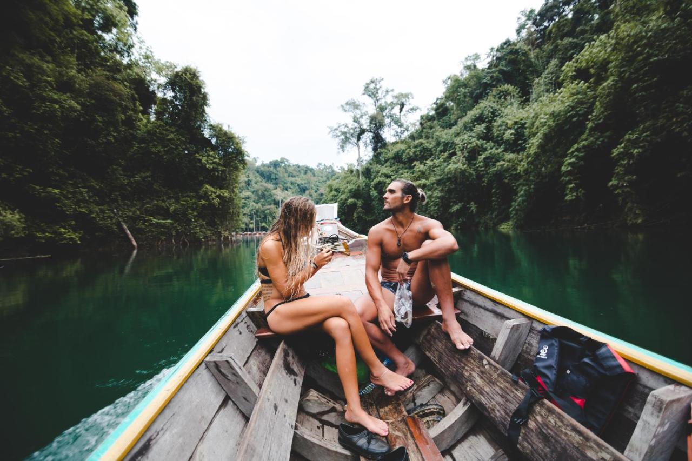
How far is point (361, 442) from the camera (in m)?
1.24
